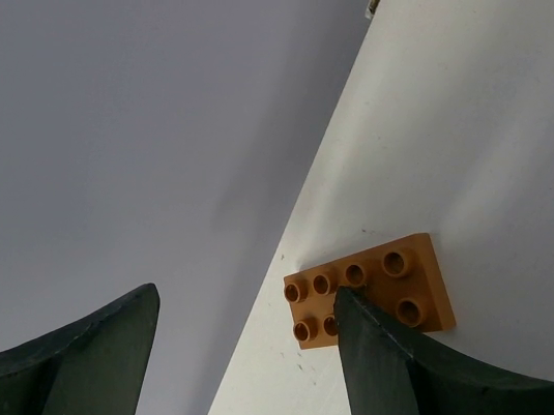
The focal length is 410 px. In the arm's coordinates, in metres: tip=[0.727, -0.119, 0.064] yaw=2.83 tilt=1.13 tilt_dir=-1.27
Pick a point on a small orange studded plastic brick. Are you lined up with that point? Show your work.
Small orange studded plastic brick: at (398, 273)
Spot straight below the gripper: (293, 290)
Gap right in the picture ≈ 0.047 m
Gap up in the picture ≈ 0.011 m
Picture right, in the arm's axes = (cos(yaw), sin(yaw)) = (cos(2.83), sin(2.83)) = (-0.952, 0.307)
Picture up, in the arm's axes = (-sin(yaw), cos(yaw)) = (-0.307, -0.952)
Move = gap right × picture right + gap up × picture up = 0.047 × (-0.952, 0.307) + 0.011 × (-0.307, -0.952) = (-0.048, 0.004) m
New position = tip + move = (0.727, -0.119) + (-0.048, 0.004) = (0.679, -0.115) m
Length of the move = √((-0.048)² + 0.004²) = 0.048 m
Lined up (within 0.02 m)? 0.048 ≥ 0.02, so no
